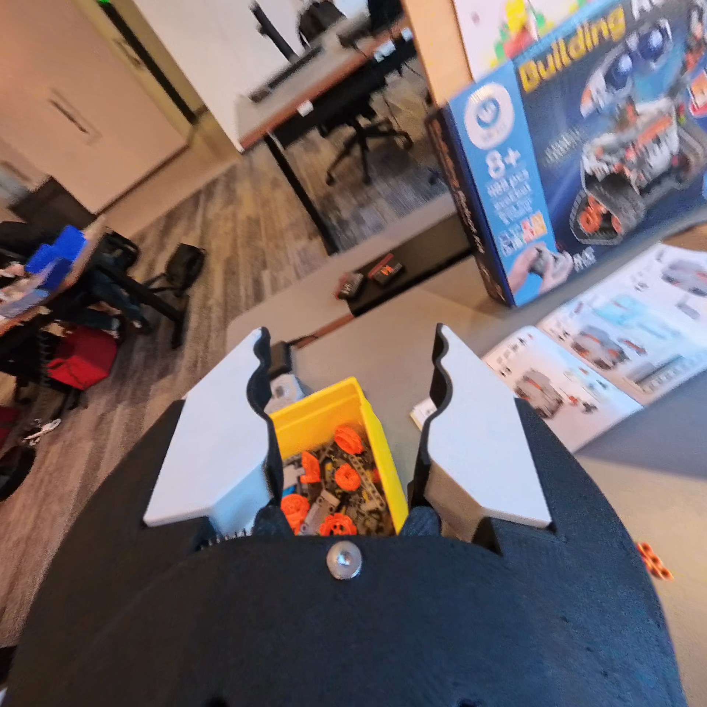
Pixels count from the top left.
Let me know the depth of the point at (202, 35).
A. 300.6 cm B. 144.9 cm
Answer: A.
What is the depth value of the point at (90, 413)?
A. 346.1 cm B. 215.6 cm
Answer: B.
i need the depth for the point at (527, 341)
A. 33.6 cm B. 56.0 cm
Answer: A.
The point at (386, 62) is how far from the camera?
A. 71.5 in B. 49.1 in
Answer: B.
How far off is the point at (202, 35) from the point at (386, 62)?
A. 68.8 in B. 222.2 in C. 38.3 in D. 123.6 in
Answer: D.
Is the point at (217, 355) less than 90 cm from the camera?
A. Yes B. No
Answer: B.
